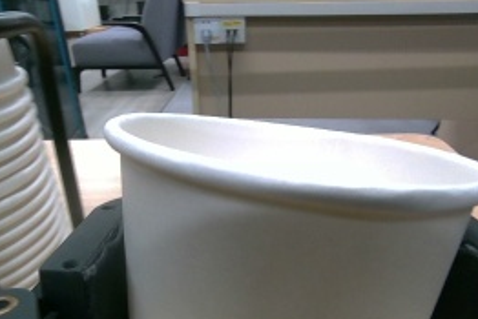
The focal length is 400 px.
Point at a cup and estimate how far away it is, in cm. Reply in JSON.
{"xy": [296, 223], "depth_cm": 5.2}
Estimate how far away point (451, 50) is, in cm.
134.8
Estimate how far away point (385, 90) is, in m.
1.425
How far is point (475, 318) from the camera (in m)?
0.072
